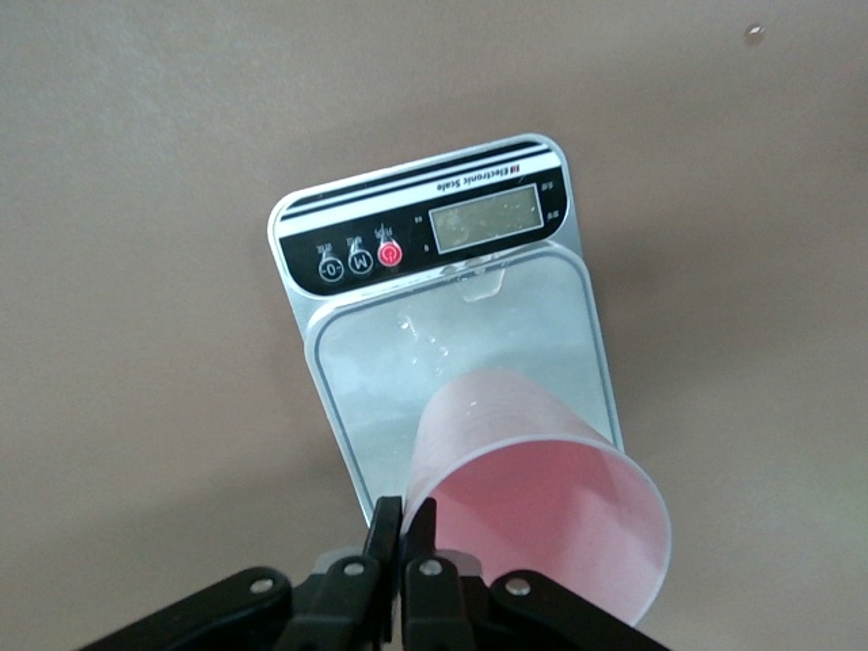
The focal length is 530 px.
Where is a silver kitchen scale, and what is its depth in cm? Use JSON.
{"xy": [431, 270], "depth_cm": 25.8}
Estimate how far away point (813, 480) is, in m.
0.359
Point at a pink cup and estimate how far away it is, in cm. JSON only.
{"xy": [535, 494], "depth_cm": 21.0}
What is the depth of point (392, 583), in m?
0.130
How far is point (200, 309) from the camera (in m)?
0.271
